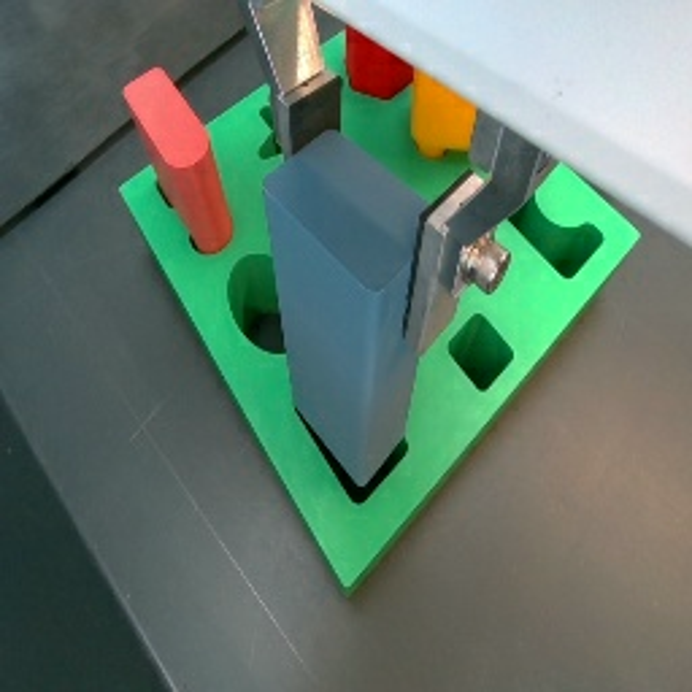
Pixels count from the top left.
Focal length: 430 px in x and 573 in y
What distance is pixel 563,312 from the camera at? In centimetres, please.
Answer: Looks like 23.1 centimetres.
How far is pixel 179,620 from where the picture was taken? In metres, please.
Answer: Estimated at 0.226 metres.
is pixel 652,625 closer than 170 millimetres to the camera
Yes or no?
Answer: no
